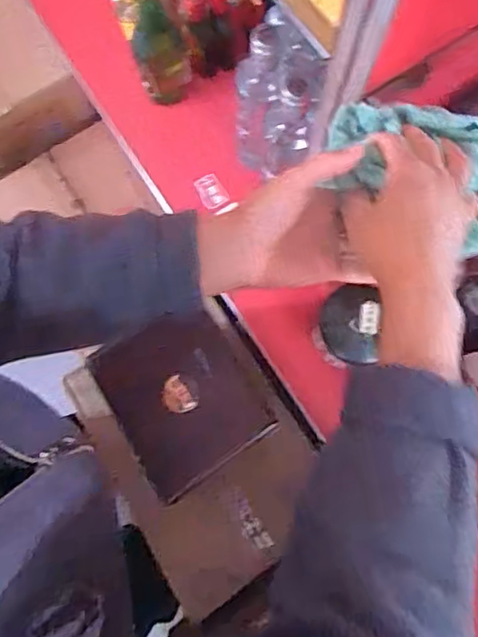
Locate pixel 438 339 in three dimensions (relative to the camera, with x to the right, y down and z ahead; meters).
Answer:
(0.111, 0.009, 0.346)

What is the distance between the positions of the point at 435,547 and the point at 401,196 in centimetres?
19.5

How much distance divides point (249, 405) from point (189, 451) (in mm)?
69

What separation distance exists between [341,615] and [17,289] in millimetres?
246

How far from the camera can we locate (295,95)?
0.58 metres

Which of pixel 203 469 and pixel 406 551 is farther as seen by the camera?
pixel 203 469

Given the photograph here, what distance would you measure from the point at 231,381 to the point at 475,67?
422mm

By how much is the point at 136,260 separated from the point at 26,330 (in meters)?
0.08

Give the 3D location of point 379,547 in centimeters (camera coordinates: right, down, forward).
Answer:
(6.7, 10.5, 32.0)

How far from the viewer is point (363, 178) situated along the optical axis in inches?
16.11

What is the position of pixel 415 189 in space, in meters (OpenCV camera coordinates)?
(0.112, -0.083, 0.375)

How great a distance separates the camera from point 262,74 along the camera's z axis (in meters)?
0.64

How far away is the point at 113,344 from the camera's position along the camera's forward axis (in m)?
0.62

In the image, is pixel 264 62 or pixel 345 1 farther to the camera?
pixel 264 62

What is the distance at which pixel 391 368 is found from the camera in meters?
0.34

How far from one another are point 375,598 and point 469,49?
0.53m

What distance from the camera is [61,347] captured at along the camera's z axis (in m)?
0.43

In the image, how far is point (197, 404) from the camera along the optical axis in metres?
0.61

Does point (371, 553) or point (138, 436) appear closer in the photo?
point (371, 553)

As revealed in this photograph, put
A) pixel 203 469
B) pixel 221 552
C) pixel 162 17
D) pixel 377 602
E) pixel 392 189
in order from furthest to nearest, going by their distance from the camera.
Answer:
1. pixel 221 552
2. pixel 162 17
3. pixel 203 469
4. pixel 392 189
5. pixel 377 602

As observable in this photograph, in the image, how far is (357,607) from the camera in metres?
0.31

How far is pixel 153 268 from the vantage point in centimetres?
38.7

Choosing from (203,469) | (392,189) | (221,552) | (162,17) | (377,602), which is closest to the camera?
(377,602)
